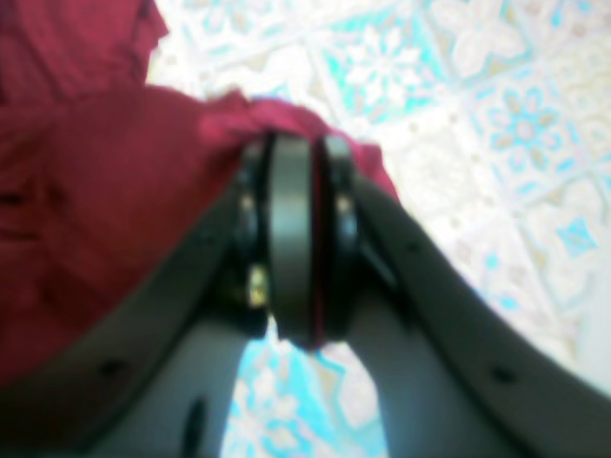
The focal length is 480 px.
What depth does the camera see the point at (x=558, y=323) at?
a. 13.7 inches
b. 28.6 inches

a

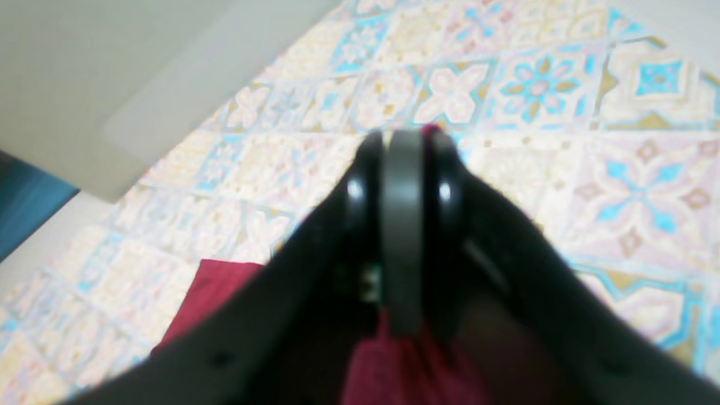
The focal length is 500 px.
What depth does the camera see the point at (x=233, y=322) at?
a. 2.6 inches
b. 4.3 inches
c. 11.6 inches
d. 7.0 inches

a

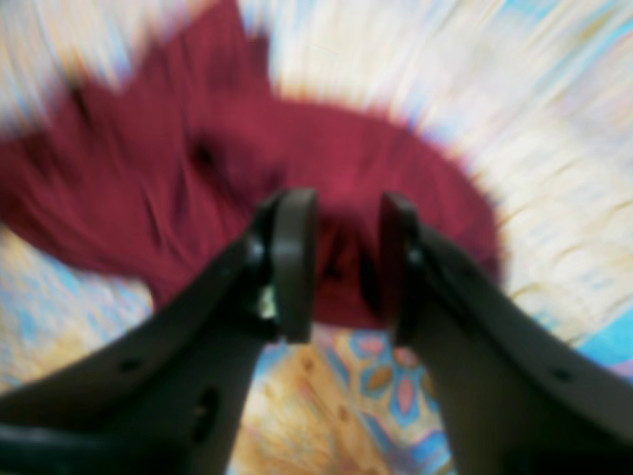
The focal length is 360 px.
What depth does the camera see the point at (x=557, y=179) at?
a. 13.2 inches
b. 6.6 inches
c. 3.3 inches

b

